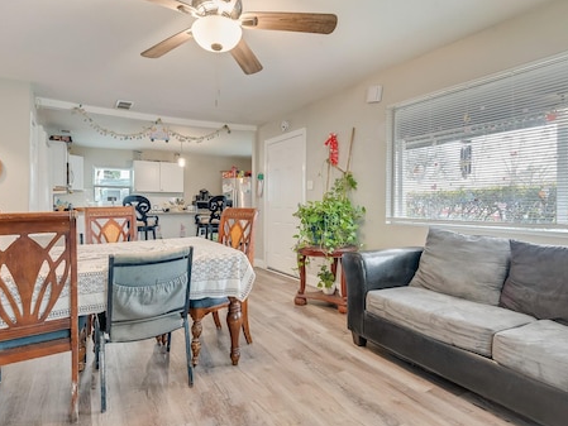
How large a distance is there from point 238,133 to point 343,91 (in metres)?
2.74

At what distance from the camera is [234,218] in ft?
9.43

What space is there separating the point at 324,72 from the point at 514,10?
1.52m

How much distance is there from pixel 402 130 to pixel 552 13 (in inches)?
50.4

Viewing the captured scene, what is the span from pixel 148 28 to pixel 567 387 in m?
3.19

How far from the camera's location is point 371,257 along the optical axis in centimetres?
258

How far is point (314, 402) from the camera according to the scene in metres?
1.87

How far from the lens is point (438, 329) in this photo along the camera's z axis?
2060 millimetres

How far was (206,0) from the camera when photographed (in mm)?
1744

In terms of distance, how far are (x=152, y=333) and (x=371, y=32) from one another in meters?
2.62

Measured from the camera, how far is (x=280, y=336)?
272 centimetres

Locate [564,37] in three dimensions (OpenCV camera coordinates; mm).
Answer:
(1812, -1158, 2268)

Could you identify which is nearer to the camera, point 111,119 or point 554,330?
point 554,330

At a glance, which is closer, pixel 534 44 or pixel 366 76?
pixel 534 44

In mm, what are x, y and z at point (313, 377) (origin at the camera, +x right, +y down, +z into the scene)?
(166, 1028, 2128)

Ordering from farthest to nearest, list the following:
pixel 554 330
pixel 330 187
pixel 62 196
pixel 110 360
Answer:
pixel 62 196 → pixel 330 187 → pixel 110 360 → pixel 554 330

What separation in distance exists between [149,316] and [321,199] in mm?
2868

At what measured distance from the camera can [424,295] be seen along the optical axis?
2413 millimetres

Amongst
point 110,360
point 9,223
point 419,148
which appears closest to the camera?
point 9,223

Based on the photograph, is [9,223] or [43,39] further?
[43,39]

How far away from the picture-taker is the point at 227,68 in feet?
10.2

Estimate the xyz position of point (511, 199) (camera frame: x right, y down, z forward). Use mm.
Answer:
(1664, -115, 2596)

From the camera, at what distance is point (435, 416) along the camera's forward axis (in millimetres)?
1810
